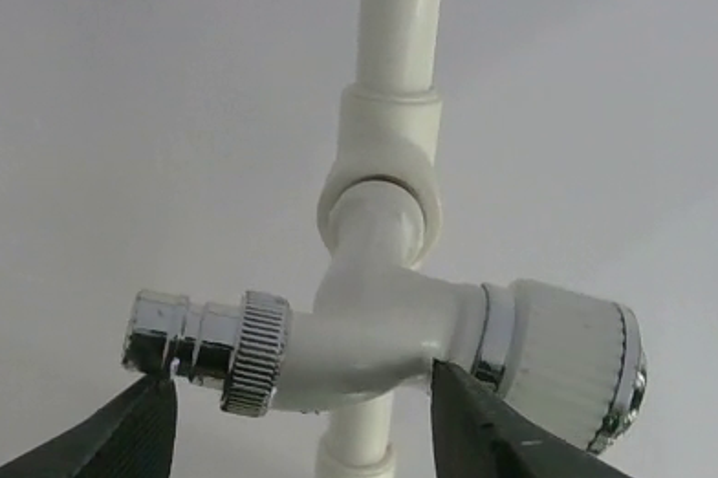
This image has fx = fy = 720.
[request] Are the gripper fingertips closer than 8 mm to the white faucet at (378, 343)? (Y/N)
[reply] N.
